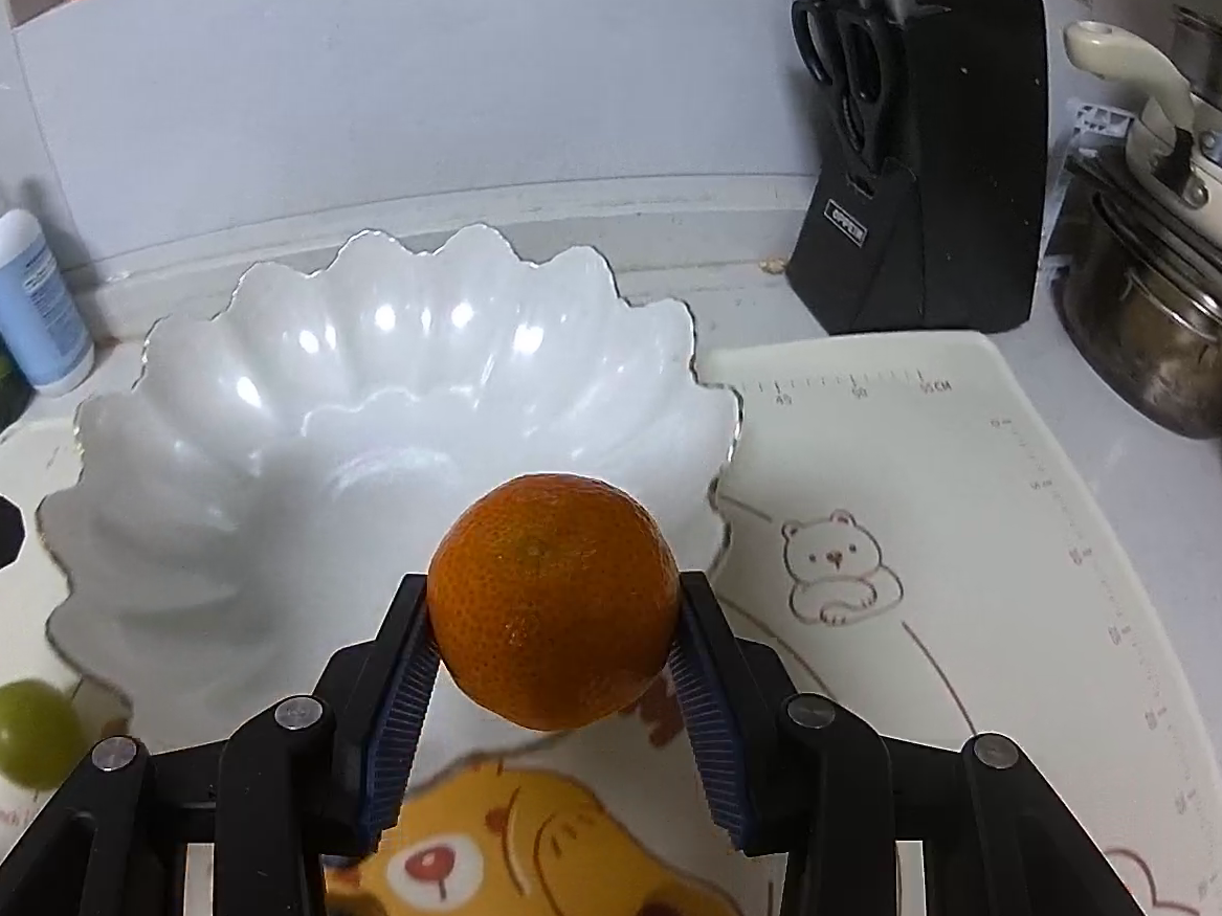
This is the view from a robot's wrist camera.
Does a push to the left in the image carry the black knife block near [935, 240] away from or toward the orange near [551, 585]? toward
If someone pokes the left side of the orange near [551, 585] from the camera's perspective, does it slide closer or farther with respect to the black knife block near [935, 240]? closer
To make 'the black knife block near [935, 240] is ___ the camera than the orange near [551, 585]' false, which would you put in the blank, farther from or closer to? closer to
Leaving out the nearer of the black knife block near [935, 240] and the orange near [551, 585] to the camera, is the black knife block near [935, 240] the one left? yes
